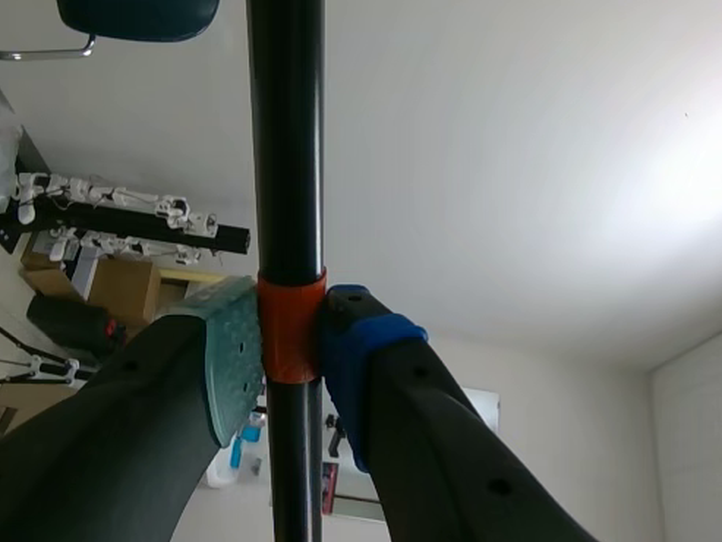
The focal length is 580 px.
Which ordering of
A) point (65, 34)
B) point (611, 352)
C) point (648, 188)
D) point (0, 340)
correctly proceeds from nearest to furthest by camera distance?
point (65, 34)
point (648, 188)
point (0, 340)
point (611, 352)

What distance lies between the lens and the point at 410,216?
183.0 centimetres

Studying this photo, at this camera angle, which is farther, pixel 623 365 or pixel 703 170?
pixel 623 365

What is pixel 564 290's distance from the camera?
2.10 metres

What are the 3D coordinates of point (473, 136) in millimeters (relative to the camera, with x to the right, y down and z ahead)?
(289, -345, 1493)

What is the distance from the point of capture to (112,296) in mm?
2220

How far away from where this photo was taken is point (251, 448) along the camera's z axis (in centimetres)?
235.4

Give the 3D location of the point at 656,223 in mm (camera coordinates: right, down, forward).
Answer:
(866, -139, 1696)

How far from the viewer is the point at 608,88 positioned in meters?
1.31

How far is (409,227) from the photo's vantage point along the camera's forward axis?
188.9 cm

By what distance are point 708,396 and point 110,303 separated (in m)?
2.36

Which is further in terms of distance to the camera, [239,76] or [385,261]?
[385,261]

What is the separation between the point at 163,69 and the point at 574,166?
42.70 inches

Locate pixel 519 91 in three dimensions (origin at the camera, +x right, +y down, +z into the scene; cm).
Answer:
(36.6, -41.6, 134.6)

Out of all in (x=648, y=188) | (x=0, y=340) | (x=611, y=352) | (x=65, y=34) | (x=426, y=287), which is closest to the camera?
(x=65, y=34)

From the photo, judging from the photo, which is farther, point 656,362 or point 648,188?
point 656,362

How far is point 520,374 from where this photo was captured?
265.9 centimetres

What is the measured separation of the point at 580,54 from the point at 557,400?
1.78 metres

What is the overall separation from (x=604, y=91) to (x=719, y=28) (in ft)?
0.79

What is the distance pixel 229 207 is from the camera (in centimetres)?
188.4

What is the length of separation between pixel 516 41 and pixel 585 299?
1.18 metres

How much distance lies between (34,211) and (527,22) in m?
1.41

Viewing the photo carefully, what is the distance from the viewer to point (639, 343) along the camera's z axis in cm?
238.2
